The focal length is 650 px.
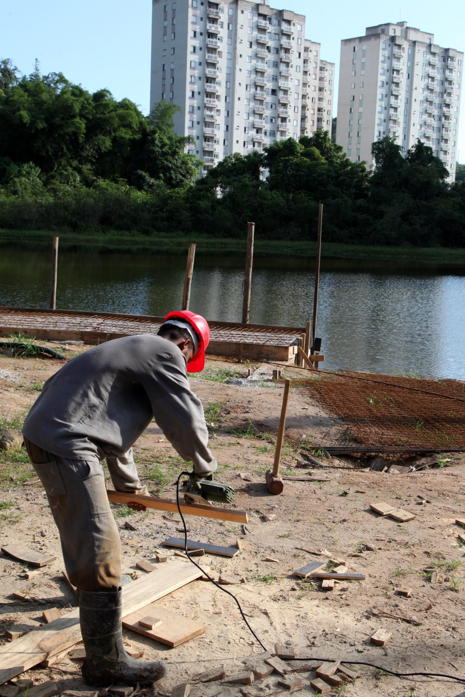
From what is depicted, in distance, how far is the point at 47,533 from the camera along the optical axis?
13.4ft

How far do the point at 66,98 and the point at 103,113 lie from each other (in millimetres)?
3509

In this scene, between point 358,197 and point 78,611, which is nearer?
point 78,611

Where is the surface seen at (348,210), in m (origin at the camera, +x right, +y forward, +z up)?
(9.12, 50.68, 10.80)

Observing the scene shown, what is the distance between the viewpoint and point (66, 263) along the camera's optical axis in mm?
32481

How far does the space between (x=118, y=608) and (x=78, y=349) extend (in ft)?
31.0

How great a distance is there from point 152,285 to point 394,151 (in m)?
36.1

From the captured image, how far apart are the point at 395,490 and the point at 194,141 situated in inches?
2561

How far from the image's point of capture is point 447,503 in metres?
5.17

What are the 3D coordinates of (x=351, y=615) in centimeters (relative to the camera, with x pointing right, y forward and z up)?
(62, 336, -139)

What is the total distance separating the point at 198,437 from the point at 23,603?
1.49 meters

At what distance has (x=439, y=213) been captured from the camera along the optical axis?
1937 inches

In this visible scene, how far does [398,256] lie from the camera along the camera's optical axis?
151 ft

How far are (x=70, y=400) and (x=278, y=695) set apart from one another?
148 centimetres

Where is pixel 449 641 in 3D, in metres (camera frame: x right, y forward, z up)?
(1.06, 3.15, -1.43)

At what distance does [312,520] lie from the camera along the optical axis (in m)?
4.67

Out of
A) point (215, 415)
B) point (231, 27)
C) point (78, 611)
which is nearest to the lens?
point (78, 611)

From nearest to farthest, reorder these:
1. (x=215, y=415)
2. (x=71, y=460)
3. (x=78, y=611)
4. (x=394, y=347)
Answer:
(x=71, y=460) → (x=78, y=611) → (x=215, y=415) → (x=394, y=347)

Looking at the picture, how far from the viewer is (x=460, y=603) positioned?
11.6 ft

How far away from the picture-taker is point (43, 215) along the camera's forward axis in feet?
144

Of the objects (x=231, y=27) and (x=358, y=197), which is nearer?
(x=358, y=197)

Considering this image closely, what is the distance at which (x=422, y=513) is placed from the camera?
4894mm

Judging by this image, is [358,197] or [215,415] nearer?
[215,415]
